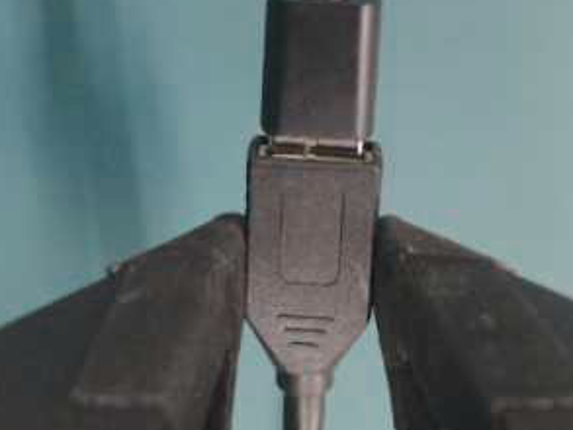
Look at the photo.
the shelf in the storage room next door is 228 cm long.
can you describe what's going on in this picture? two dark gripper fingers are holding a black connector with a cable coming out of its lower end. another black piece lines up with the top of it, and the background is a plain blue-green.
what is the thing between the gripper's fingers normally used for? it's normally used to connect a cable to another plug or device.
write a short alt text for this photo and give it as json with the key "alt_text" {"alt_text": "a black cable connector held between two dark gripper fingers, with another black piece meeting its top end"}
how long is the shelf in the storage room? 228 cm
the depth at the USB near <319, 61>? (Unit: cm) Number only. 15.5
